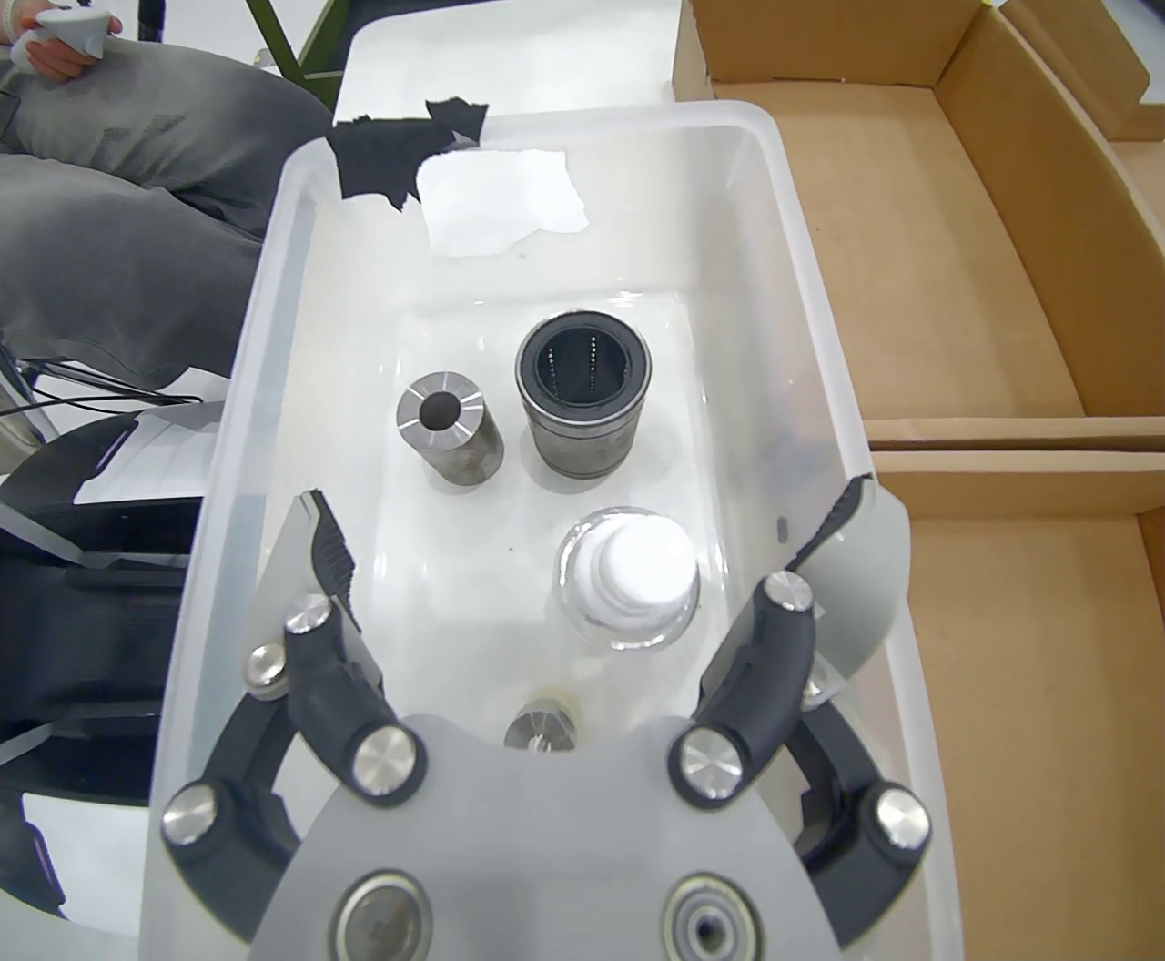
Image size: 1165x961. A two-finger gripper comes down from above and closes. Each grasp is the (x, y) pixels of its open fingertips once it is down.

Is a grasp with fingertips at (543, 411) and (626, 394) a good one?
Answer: No

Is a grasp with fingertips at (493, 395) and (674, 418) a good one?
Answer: Yes

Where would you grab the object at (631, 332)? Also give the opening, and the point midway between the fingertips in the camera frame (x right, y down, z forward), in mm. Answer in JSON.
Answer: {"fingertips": [[501, 404], [668, 394]], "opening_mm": 73, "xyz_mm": [5, -28, 192]}

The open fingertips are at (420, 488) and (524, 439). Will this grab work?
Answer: No

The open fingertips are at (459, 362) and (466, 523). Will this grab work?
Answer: Yes

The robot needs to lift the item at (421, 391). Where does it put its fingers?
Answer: [[448, 521], [472, 365]]

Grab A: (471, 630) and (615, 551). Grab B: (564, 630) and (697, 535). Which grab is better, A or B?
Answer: B

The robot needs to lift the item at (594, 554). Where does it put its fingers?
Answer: [[583, 511], [673, 660]]

